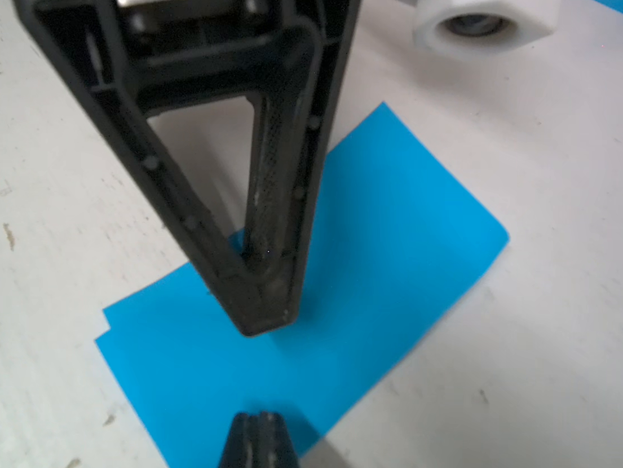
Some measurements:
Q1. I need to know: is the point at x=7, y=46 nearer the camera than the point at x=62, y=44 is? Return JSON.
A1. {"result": false}

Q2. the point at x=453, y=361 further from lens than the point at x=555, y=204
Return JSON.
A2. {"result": false}

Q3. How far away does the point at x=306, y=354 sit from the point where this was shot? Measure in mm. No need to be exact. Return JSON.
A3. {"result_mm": 115}

